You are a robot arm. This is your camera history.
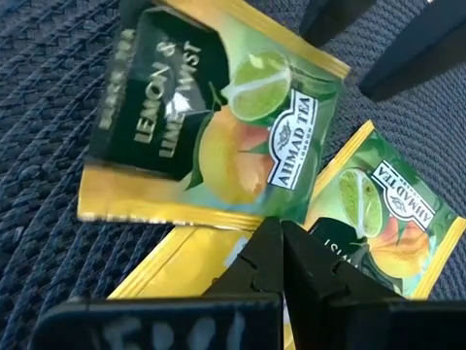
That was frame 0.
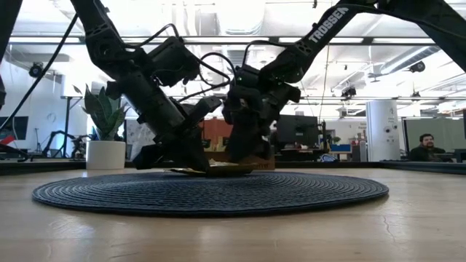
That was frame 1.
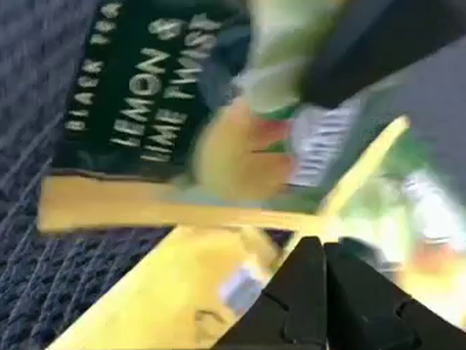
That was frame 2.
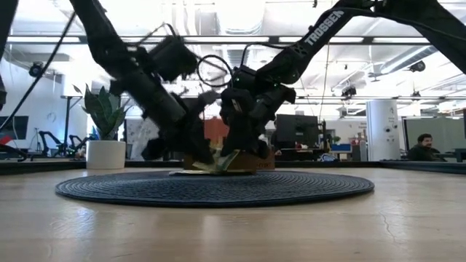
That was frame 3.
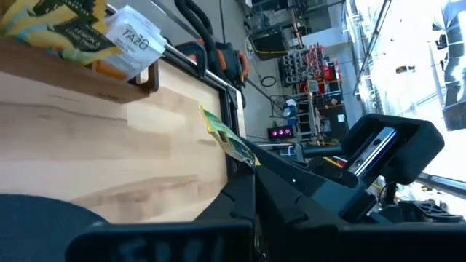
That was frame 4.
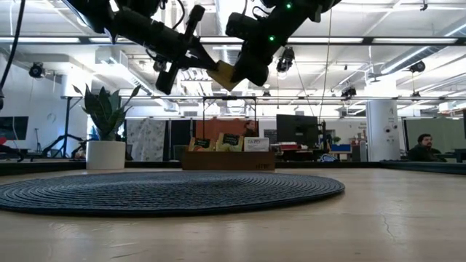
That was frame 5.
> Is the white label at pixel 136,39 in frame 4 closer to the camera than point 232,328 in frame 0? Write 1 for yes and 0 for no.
0
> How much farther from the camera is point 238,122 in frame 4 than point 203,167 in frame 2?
61.4 cm
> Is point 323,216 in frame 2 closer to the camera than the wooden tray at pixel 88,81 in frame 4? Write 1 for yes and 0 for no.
1
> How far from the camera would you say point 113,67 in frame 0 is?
9.1 cm
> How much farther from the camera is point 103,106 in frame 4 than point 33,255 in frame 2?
20.5 cm
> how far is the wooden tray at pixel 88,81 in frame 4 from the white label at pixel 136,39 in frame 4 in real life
7.3 cm
